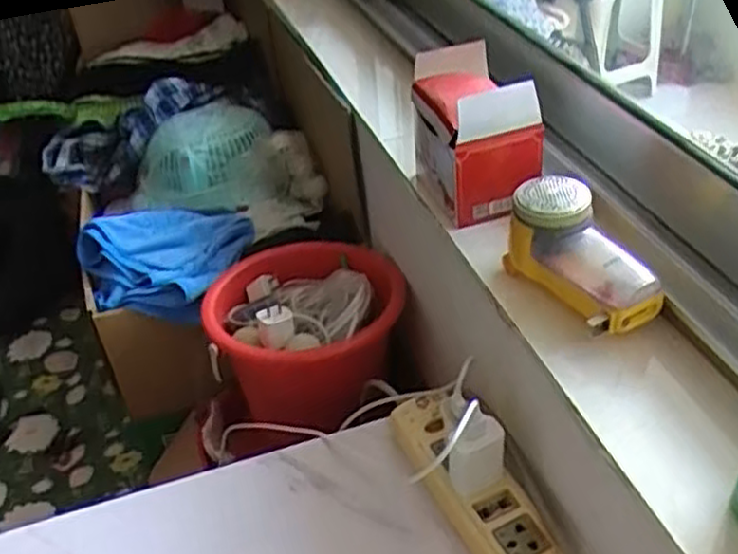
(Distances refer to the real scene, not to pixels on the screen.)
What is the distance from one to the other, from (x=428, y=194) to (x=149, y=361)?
469mm

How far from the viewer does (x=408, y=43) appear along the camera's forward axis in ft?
3.284

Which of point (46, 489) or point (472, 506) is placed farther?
point (46, 489)

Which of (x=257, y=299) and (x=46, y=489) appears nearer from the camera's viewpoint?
(x=257, y=299)

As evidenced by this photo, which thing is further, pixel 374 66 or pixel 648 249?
pixel 374 66

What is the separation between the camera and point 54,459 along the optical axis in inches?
42.62

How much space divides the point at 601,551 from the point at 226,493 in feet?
0.977

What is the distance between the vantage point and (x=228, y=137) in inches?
42.42

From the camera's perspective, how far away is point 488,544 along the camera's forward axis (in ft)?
1.769

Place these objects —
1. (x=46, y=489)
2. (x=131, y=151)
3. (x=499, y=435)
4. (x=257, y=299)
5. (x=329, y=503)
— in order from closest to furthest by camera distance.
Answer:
(x=499, y=435) < (x=329, y=503) < (x=257, y=299) < (x=46, y=489) < (x=131, y=151)

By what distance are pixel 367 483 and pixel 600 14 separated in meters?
2.127

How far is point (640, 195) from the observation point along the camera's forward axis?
0.690m

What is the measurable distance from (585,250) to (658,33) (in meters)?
2.435

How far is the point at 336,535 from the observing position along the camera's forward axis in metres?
0.579

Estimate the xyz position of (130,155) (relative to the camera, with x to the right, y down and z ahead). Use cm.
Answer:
(-37.1, -18.9, 116.6)

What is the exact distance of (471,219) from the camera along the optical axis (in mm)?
634

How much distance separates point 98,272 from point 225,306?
8.63 inches

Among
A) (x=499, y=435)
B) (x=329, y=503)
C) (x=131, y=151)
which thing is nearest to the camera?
(x=499, y=435)

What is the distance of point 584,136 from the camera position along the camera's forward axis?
648 millimetres

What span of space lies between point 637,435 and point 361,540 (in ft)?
0.747

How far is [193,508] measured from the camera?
2.009 feet

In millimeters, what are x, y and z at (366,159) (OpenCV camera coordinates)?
(-3, -131, 838)

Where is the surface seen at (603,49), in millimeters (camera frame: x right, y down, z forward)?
(800, -774, 2557)
